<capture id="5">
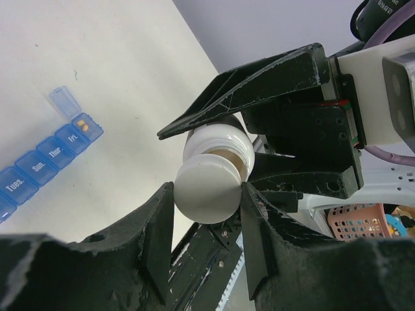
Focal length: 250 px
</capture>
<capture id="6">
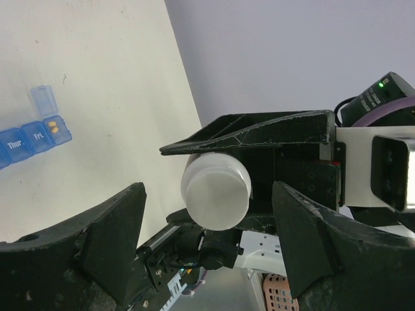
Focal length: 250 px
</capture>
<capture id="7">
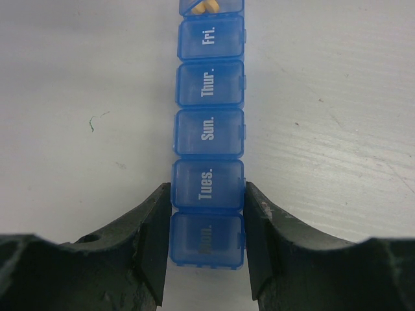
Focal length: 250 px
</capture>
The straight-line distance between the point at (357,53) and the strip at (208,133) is 108 mm.
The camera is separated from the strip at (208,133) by 142 mm.
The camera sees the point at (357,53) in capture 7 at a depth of 157 mm.
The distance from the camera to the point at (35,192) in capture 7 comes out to 176 mm.
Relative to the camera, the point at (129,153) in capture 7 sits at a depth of 170 mm.
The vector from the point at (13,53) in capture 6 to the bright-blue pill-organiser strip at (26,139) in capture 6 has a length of 126 mm.
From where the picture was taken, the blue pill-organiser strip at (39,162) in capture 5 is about 290 mm away.
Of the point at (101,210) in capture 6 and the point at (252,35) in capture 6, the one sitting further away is the point at (252,35) in capture 6.
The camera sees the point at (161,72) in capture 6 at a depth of 606 mm.
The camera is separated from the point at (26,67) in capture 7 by 193 mm.
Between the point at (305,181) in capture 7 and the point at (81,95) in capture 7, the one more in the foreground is the point at (305,181) in capture 7.
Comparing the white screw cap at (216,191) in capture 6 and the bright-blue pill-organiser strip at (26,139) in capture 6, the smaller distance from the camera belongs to the white screw cap.
